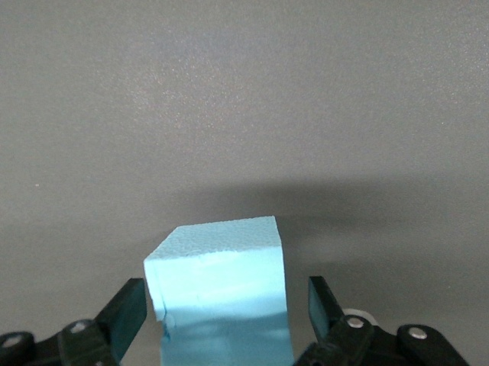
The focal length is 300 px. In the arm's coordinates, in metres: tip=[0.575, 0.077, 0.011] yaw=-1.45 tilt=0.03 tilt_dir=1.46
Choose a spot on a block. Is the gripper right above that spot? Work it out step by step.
Block: at (218, 286)
Going straight down, the gripper lands at: (228, 298)
Error right in the image ≈ 0.000 m
Error up in the image ≈ 0.027 m
Image right, in the arm's axes = (cos(yaw), sin(yaw)) = (cos(-1.45), sin(-1.45)) = (0.121, -0.993)
Image up, in the arm's axes = (-sin(yaw), cos(yaw)) = (0.993, 0.121)
Move = error right * image right + error up * image up = 0.000 * (0.121, -0.993) + 0.027 * (0.993, 0.121) = (0.027, 0.003) m
New position = tip + move = (0.575, 0.077) + (0.027, 0.003) = (0.602, 0.080) m
Length of the move = sqrt(0.027^2 + 0.003^2) = 0.027 m
Lined up (within 0.02 m)? 0.027 >= 0.02, so no
